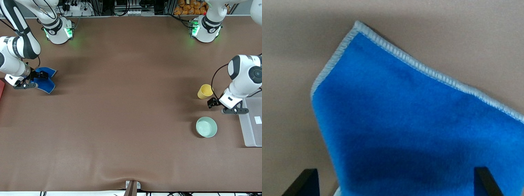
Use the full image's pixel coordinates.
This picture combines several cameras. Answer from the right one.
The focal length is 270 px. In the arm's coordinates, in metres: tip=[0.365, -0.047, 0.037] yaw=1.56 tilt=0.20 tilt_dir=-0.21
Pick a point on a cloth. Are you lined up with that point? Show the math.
Cloth: at (424, 146)
Where the gripper would land: (400, 145)
Gap right in the picture ≈ 0.016 m
Gap up in the picture ≈ -0.001 m
Picture right, in the arm's axes = (cos(yaw), sin(yaw)) = (cos(1.56), sin(1.56)) = (0.011, 1.000)
Picture up, in the arm's axes = (-sin(yaw), cos(yaw)) = (-1.000, 0.011)
Move = gap right × picture right + gap up × picture up = 0.016 × (0.011, 1.000) + (-0.001) × (-1.000, 0.011) = (0.001, 0.016) m
Target = tip + move = (0.365, -0.047) + (0.001, 0.016) = (0.366, -0.031) m
Distance to move = √(0.001² + 0.016²) = 0.016 m
Lined up (within 0.02 m)? 0.016 < 0.02, so yes
